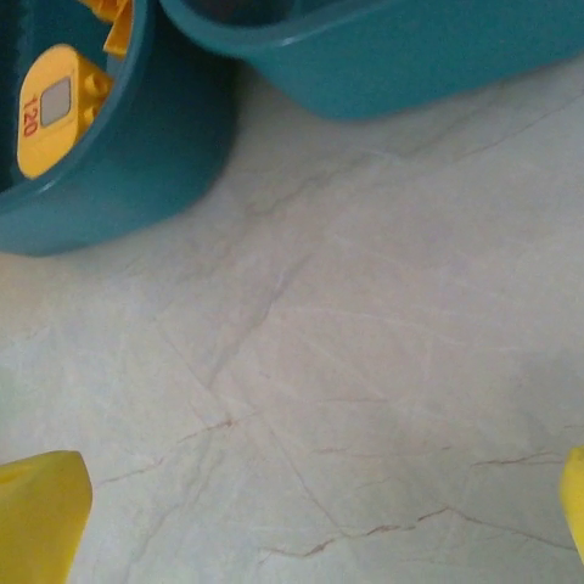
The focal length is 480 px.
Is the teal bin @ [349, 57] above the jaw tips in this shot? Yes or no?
yes

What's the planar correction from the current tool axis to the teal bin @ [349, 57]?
right by 0.7 cm / up by 7.3 cm

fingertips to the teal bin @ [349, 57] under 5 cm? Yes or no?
no

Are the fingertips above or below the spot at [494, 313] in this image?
below

